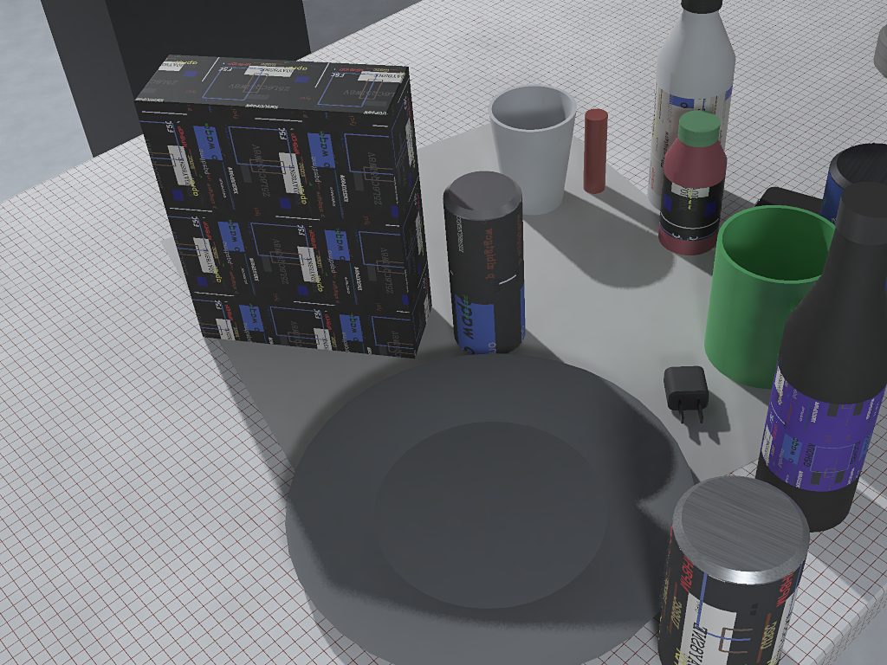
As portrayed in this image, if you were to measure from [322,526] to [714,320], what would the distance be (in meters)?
0.303

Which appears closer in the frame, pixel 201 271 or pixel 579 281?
pixel 201 271

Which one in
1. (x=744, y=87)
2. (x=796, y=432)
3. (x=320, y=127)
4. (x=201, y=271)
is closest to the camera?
(x=796, y=432)

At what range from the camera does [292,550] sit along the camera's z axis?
68.3 centimetres

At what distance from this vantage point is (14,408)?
813 mm

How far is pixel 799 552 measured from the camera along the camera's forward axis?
534mm

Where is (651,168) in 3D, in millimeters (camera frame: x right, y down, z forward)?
(172, -135, 919)

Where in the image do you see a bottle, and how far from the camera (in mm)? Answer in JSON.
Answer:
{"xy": [693, 186], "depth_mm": 842}

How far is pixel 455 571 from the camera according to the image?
67.8cm

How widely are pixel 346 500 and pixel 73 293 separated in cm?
33.4

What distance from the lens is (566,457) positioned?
2.422ft

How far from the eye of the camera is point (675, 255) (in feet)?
2.914

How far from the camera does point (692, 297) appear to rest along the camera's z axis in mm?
851

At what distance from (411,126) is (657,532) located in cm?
30.6

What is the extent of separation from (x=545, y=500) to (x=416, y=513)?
0.272 ft

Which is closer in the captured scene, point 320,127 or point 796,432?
point 796,432

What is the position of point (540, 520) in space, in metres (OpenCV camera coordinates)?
(0.061, 0.119, 0.702)

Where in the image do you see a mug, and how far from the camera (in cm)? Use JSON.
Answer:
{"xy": [757, 300], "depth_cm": 72.8}

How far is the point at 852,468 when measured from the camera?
0.652m
